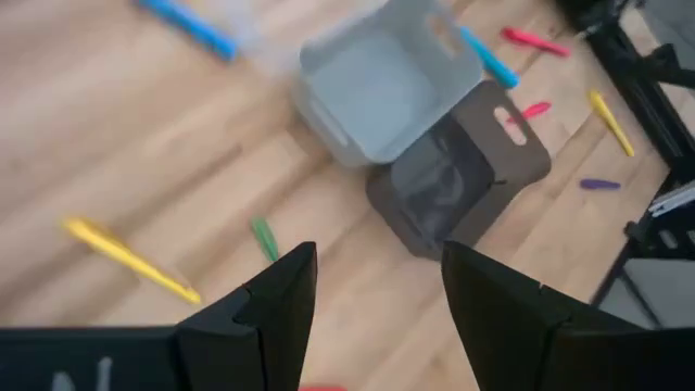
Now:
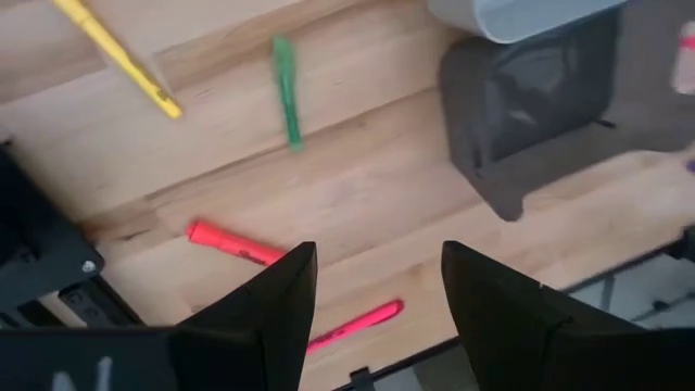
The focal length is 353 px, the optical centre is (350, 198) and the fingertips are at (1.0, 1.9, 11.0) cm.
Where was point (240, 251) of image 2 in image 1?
out of view
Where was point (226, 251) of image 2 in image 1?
out of view
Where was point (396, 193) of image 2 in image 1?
[384, 298]
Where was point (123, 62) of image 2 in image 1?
[155, 275]
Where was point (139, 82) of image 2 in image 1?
[168, 285]
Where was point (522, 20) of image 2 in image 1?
[393, 142]
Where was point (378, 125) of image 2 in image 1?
[343, 254]
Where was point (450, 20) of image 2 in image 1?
[355, 164]
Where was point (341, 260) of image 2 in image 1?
[368, 378]
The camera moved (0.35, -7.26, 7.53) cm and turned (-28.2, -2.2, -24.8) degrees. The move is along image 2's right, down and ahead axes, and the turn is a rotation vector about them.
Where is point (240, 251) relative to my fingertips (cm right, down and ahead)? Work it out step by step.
Match in image 1: out of view, so can't triangulate
Estimated depth ≈ 31.4 cm
Right of the camera = (x − centre x) × depth / focal length = (240 − 350) × 31.4 / 353 = -9.8 cm
Down from the camera = (y − centre y) × depth / focal length = (251 − 198) × 31.4 / 353 = 4.7 cm
From the fingertips = (right, down, depth) − fingertips = (-9.8, 4.7, 31.4) − (1.0, 1.9, 11.0) = (-10.8, 2.8, 20.4) cm
Between the fingers? no
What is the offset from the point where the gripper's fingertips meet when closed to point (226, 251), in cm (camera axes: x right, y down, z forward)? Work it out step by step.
Match in image 1: out of view, so can't triangulate
Estimated depth ≈ 31.1 cm
Right of the camera = (x − centre x) × depth / focal length = (226 − 350) × 31.1 / 353 = -10.9 cm
Down from the camera = (y − centre y) × depth / focal length = (251 − 198) × 31.1 / 353 = 4.7 cm
From the fingertips = (right, down, depth) − fingertips = (-10.9, 4.7, 31.1) − (1.0, 1.9, 11.0) = (-11.9, 2.8, 20.1) cm
Between the fingers? no
